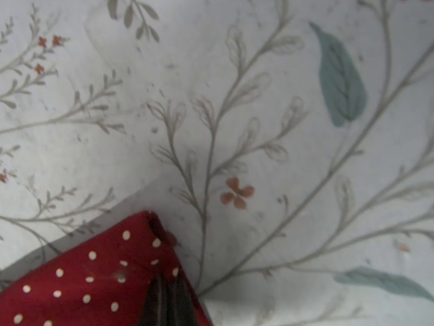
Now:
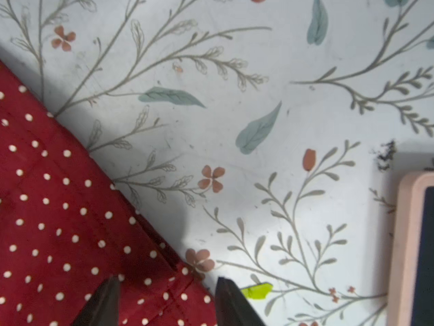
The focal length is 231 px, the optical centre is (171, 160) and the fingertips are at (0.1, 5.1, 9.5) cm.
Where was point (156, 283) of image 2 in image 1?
out of view
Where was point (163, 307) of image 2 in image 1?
out of view
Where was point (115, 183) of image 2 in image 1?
out of view
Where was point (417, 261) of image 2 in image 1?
out of view
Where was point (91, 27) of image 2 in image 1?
[276, 182]
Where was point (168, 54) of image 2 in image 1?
[389, 226]
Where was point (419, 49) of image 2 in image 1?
out of view
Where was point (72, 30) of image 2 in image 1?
[250, 183]
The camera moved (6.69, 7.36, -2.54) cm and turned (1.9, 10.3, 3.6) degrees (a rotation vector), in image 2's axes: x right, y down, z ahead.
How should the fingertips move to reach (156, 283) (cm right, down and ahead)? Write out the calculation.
Match in image 1: out of view, so can't triangulate
Estimated depth ≈ 12.7 cm
Right of the camera ≈ -0.9 cm
Down from the camera ≈ 6.3 cm
Offset = (right, down, depth) - fingertips = (-0.9, 6.3, 12.7) - (0.1, 5.1, 9.5) = (-1.0, 1.2, 3.2) cm
Between the fingers? no
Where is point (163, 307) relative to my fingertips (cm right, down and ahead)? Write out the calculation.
Match in image 1: out of view, so can't triangulate
Estimated depth ≈ 13.1 cm
Right of the camera ≈ -0.5 cm
Down from the camera ≈ 7.8 cm
Offset = (right, down, depth) - fingertips = (-0.5, 7.8, 13.1) - (0.1, 5.1, 9.5) = (-0.6, 2.7, 3.6) cm
Between the fingers? no
